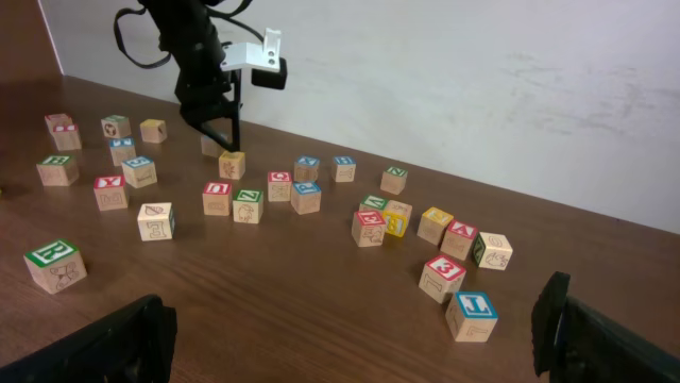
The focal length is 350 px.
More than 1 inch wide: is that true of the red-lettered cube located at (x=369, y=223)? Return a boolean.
true
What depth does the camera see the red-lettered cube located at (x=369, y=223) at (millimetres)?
391 millimetres
